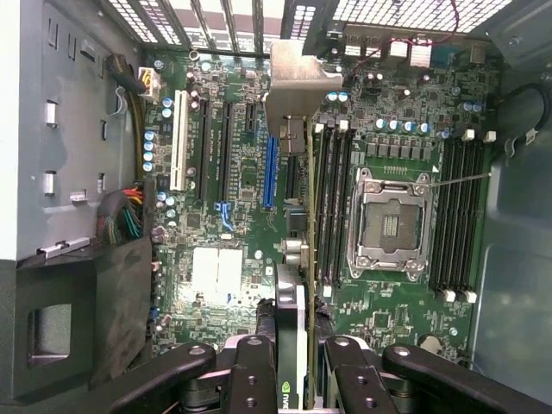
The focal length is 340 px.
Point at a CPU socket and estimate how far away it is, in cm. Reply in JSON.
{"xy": [390, 219], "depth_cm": 31.6}
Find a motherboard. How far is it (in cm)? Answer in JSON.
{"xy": [405, 129], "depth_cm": 30.6}
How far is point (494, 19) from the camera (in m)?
0.244
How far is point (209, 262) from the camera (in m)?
0.311
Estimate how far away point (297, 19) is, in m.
0.227
